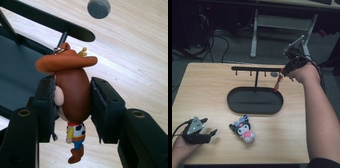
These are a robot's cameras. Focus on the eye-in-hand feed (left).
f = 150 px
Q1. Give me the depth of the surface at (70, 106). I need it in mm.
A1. Maybe 93 mm.

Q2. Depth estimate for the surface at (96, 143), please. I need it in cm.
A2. It's 31.8 cm away.

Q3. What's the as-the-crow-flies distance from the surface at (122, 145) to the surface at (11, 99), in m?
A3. I'd say 0.271 m.

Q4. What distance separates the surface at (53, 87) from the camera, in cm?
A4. It's roughly 9.0 cm from the lens.

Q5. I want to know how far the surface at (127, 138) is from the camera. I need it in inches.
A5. Around 2.9 in.

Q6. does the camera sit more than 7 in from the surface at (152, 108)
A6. Yes

